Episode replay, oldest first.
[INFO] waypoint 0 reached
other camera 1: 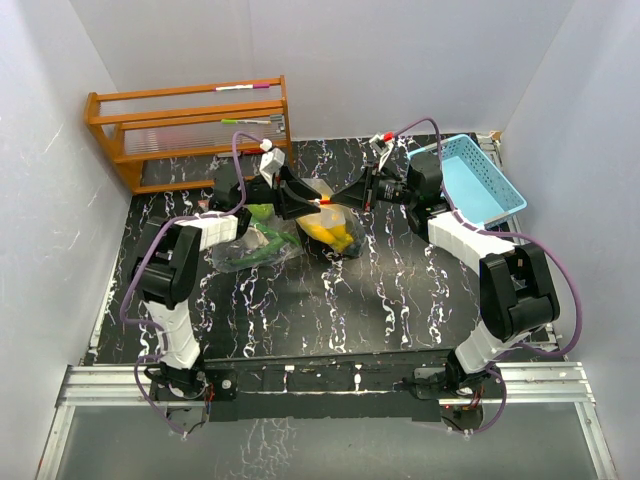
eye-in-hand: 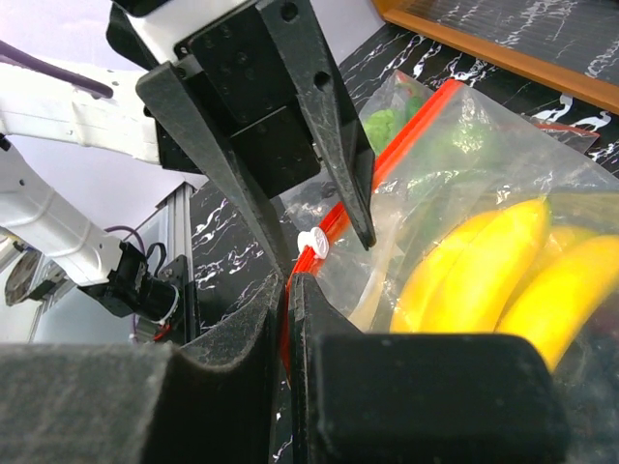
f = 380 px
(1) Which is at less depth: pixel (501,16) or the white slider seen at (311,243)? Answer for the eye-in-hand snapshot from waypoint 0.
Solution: The white slider seen at (311,243)
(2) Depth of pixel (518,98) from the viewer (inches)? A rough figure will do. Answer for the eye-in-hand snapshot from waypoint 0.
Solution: Approximately 17 inches
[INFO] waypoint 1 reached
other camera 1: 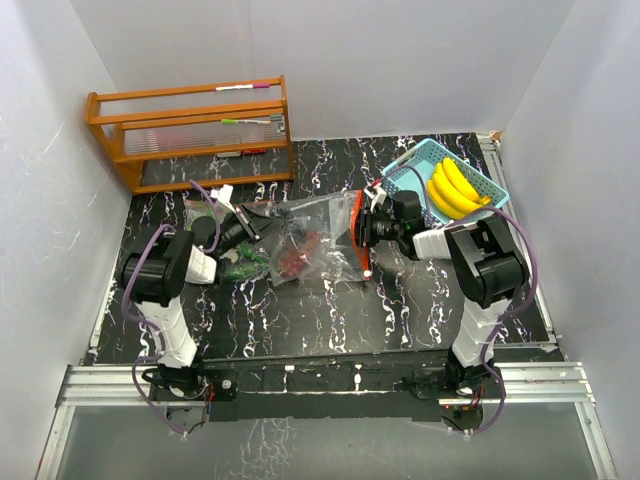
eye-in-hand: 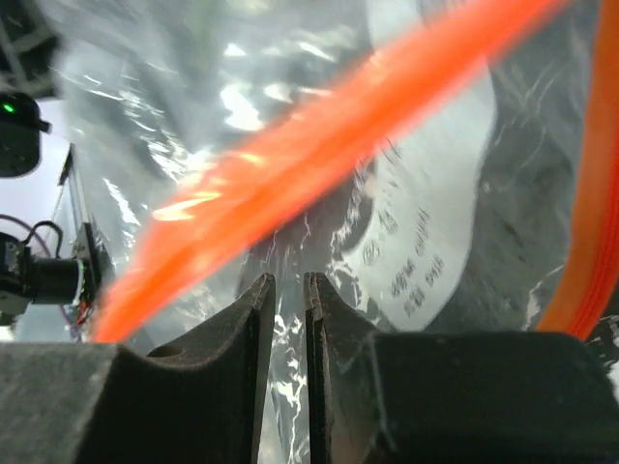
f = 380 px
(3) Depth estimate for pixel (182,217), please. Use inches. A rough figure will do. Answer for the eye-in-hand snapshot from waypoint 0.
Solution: Approximately 30 inches
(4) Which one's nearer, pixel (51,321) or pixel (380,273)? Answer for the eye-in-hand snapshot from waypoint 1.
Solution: Pixel (380,273)
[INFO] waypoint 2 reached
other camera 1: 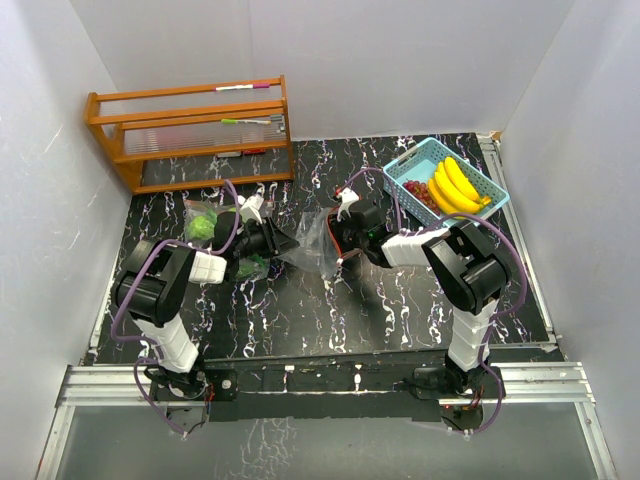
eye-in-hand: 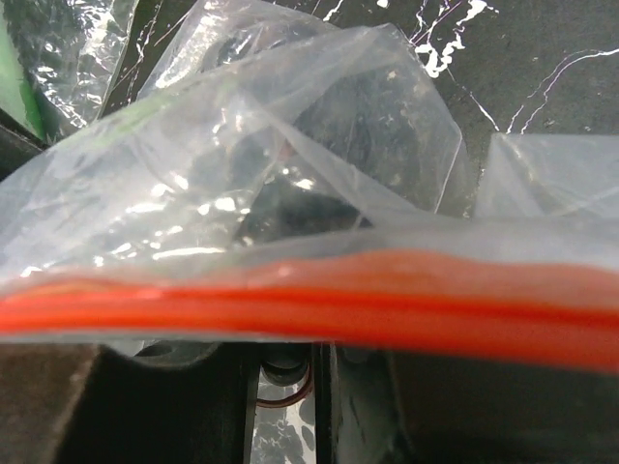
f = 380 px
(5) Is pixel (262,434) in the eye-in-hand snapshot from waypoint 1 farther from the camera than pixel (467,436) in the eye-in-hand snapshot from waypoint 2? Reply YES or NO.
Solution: YES
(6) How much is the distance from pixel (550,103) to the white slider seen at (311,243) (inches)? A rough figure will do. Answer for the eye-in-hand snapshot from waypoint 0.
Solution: Approximately 14 inches
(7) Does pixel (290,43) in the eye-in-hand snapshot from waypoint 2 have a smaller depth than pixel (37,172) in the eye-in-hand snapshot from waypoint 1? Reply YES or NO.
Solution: YES
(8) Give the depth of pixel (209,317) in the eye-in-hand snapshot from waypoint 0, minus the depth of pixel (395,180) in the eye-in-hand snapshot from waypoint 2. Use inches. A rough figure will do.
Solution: 16 inches
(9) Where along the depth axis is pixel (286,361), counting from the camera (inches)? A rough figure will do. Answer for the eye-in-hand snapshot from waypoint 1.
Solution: Approximately 9 inches
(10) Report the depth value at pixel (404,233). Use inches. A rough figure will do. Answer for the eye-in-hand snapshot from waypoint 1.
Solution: Approximately 7 inches
